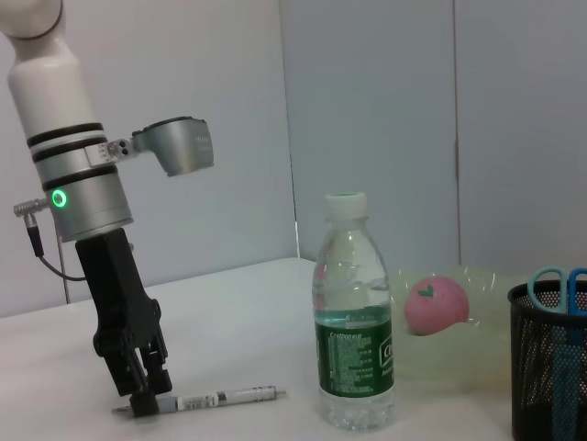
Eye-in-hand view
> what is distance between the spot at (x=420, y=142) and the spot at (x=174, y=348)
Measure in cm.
38.9 centimeters
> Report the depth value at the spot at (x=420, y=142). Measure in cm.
70.7 centimeters
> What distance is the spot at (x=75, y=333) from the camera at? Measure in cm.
69.9 centimeters
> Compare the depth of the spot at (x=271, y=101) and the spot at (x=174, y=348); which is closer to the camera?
The spot at (x=174, y=348)
